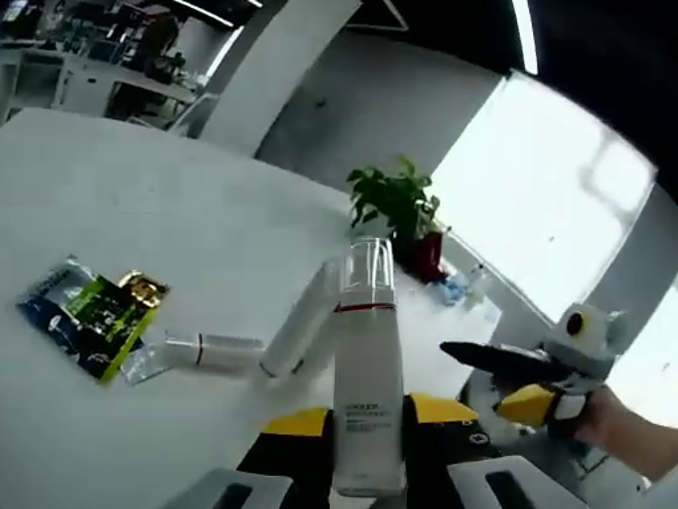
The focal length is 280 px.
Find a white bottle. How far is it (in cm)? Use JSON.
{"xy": [370, 382], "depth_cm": 10.3}
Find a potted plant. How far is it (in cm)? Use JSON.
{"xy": [396, 200], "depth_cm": 97.1}
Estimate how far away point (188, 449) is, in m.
0.180
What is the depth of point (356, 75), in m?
2.793
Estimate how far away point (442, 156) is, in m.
2.408
